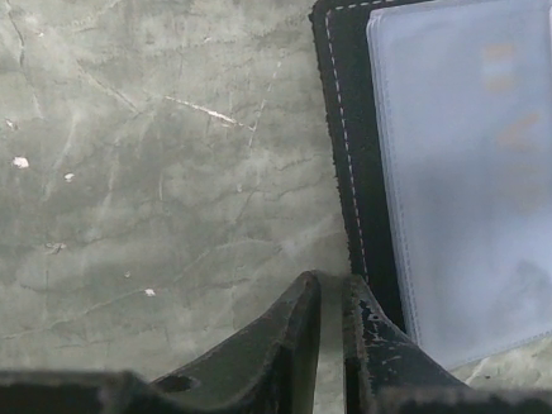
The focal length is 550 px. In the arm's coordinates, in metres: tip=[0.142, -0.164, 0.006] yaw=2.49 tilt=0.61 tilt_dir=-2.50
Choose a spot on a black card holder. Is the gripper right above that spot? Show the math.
Black card holder: at (345, 6)
Where the gripper would land: (328, 277)
Gap right in the picture: about 0.003 m
Gap up in the picture: about 0.070 m
Picture right, in the arm's axes = (cos(yaw), sin(yaw)) = (cos(2.49), sin(2.49)) = (-0.795, 0.606)
Picture up, in the arm's axes = (-sin(yaw), cos(yaw)) = (-0.606, -0.795)
Move = gap right * picture right + gap up * picture up = 0.003 * (-0.795, 0.606) + 0.070 * (-0.606, -0.795) = (-0.045, -0.054) m
Goal = tip + move = (0.142, -0.164) + (-0.045, -0.054) = (0.097, -0.218) m
Distance to move = sqrt((-0.045)^2 + (-0.054)^2) = 0.070 m
Lined up (within 0.02 m)? 0.070 >= 0.02, so no
